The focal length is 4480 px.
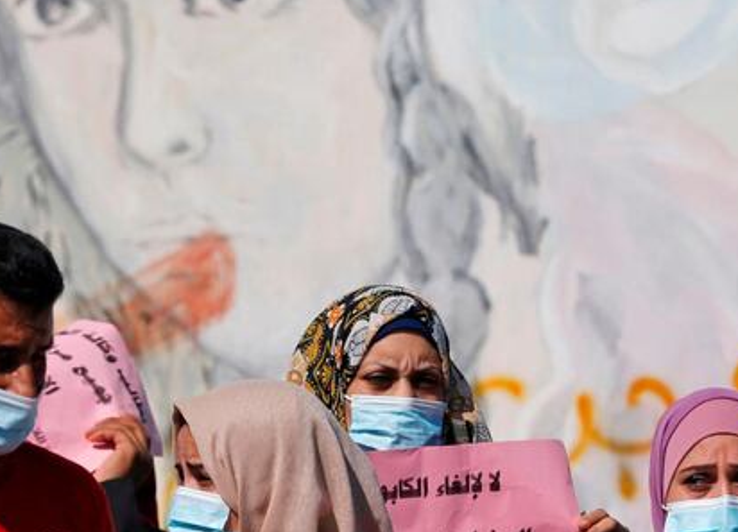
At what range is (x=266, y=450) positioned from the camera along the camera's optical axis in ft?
23.9

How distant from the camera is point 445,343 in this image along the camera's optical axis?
9.41m

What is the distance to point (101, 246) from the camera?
42.1ft

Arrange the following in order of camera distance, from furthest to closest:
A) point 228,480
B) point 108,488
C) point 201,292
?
point 201,292 → point 108,488 → point 228,480

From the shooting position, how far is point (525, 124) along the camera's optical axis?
12881 millimetres

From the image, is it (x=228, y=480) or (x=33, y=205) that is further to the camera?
(x=33, y=205)

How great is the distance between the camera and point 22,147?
42.3 feet

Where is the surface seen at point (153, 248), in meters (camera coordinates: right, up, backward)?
(-0.62, 0.05, -12.81)

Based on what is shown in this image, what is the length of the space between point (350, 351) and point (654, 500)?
1.31 meters

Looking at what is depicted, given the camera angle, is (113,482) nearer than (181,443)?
No

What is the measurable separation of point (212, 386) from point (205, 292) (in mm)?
282

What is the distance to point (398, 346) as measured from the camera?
29.6ft

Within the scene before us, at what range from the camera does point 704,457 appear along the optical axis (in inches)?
307

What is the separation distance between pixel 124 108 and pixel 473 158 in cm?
102

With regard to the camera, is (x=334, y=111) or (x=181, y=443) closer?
(x=181, y=443)

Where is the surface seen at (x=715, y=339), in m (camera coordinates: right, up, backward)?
(0.99, -0.21, -12.78)

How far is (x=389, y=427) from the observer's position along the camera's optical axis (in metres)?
8.81

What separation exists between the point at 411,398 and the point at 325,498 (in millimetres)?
1536

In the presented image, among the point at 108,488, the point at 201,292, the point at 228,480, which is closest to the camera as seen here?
the point at 228,480

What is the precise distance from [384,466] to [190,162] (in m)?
4.48

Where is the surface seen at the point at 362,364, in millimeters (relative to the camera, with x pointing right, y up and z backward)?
(-13, -198, -9019)

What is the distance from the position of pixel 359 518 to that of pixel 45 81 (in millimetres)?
5594

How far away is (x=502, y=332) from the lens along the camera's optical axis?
1276 cm
